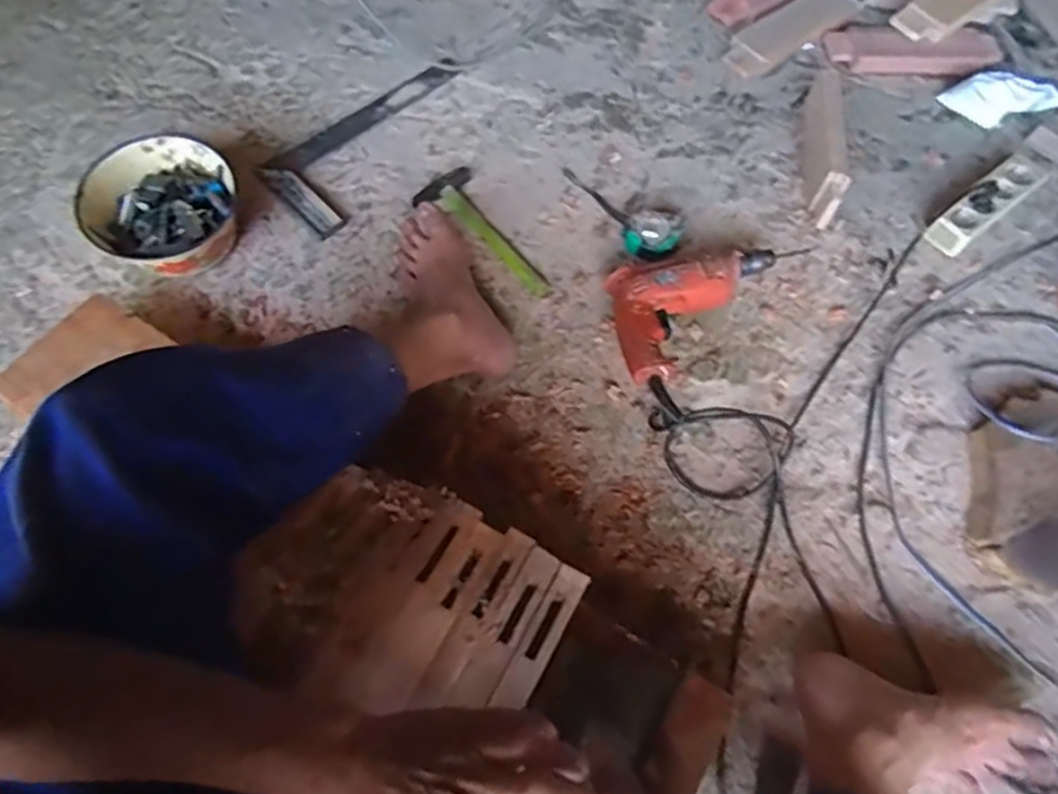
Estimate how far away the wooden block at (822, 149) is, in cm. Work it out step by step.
Opposite edges: (815, 75), (829, 224)
Physical size ≈ 21.2 cm
Size in pixels = √((829 − 815)² + (224 − 75)²) = 150 px
Focal length ≈ 680 px
Distance = focal length × physical size ÷ size in pixels = 680 × 21.2 ÷ 150 = 96.1 cm
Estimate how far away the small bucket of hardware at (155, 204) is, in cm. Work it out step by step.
Opposite edges: (73, 204), (236, 204)
Physical size ≈ 20.6 cm
Size in pixels = 236 − 73 = 163 px
Distance = focal length × physical size ÷ size in pixels = 680 × 20.6 ÷ 163 = 85.9 cm
